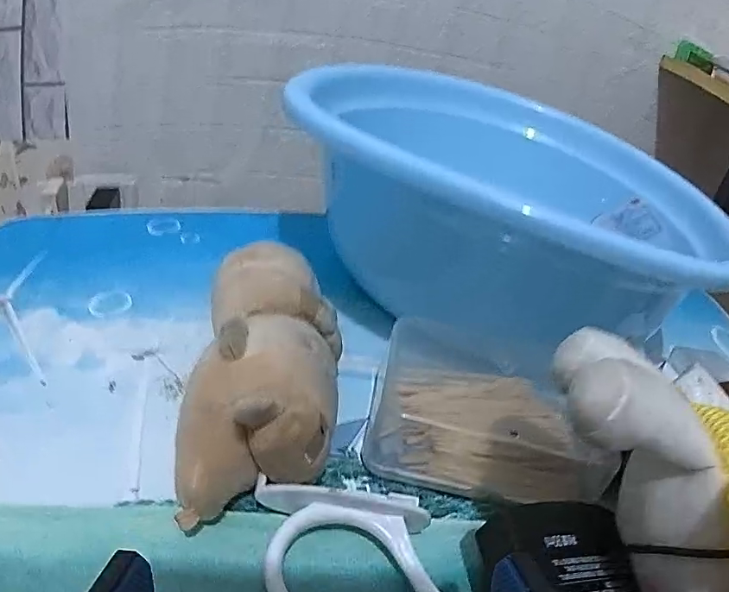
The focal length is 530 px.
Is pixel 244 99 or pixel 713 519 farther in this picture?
pixel 244 99

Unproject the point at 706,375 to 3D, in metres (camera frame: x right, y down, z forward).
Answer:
(0.142, 0.024, 0.185)

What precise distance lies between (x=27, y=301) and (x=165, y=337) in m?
0.08

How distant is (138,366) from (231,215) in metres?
0.15

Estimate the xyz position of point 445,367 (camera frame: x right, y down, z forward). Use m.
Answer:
(0.034, 0.029, 0.222)

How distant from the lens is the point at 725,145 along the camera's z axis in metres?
0.82

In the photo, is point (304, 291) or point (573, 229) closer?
point (573, 229)

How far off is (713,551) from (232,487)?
13.5 centimetres

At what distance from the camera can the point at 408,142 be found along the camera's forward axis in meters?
0.35

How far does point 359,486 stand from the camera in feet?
0.58

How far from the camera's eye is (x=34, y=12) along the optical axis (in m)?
0.57

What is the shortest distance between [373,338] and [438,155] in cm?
17.2

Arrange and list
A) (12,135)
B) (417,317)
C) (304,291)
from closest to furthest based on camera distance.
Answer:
(304,291) → (417,317) → (12,135)

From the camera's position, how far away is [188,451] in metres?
0.15

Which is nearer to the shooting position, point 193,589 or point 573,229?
point 193,589

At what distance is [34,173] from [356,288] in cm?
71.1

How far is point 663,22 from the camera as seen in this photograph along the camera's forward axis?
0.69m

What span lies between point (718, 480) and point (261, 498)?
13.0 centimetres

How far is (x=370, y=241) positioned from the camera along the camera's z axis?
0.759 feet

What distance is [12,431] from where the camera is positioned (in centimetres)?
16.3

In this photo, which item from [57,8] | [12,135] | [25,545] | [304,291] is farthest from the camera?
[12,135]

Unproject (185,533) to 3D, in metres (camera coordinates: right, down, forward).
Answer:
(-0.056, 0.073, 0.146)

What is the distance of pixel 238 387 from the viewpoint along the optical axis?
14.6 centimetres
